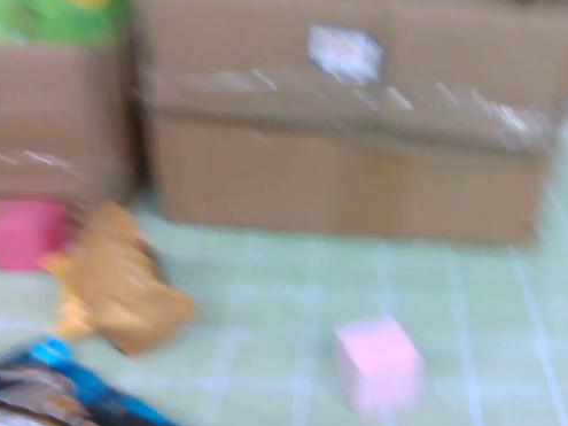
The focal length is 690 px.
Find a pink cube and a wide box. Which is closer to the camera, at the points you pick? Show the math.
Pink cube: pixel (379, 364), depth ~ 37.1 cm
Wide box: pixel (359, 165), depth ~ 48.8 cm
Comparison: 37.1 < 48.8
Answer: pink cube
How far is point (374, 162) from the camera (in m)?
0.49
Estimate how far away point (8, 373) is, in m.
0.35
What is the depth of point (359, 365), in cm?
36.8
